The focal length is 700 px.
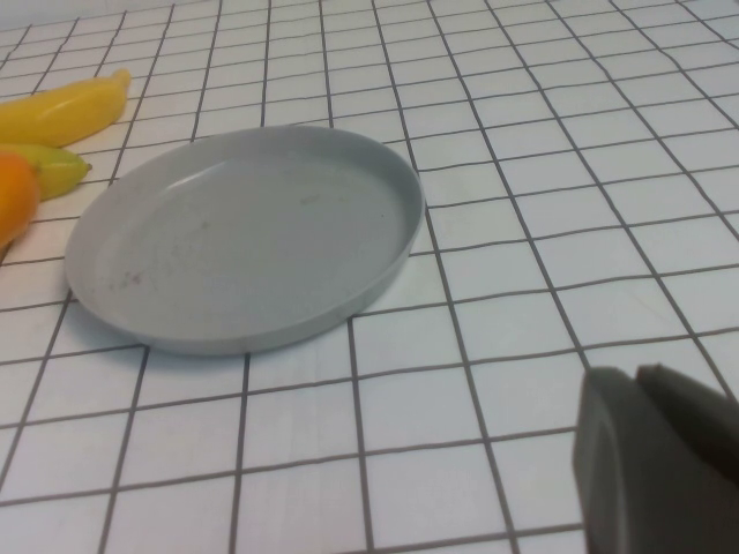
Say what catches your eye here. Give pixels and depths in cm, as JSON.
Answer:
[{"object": "grey plate", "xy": [244, 237], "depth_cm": 39.1}]

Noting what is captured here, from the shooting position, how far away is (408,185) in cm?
39.6

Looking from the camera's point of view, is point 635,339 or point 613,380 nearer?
point 613,380

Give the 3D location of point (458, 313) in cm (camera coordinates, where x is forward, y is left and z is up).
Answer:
(33.0, -4.3, -1.0)

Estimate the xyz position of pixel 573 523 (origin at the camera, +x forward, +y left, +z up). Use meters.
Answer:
(0.244, -0.071, -0.080)

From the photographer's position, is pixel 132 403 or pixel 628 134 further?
pixel 628 134

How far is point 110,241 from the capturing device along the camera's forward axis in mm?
397

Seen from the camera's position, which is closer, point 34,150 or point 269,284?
point 269,284

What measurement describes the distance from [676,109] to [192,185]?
31.1 cm

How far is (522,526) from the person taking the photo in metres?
0.245

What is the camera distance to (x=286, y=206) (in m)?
0.410

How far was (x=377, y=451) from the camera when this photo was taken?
27.6 centimetres

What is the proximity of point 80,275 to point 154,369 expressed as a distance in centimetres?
7.8

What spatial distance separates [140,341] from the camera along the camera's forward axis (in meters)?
0.326

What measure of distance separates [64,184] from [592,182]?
32.0 cm

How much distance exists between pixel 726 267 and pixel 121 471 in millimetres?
286

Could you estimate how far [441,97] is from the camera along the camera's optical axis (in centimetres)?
50.0

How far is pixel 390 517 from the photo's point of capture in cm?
25.3
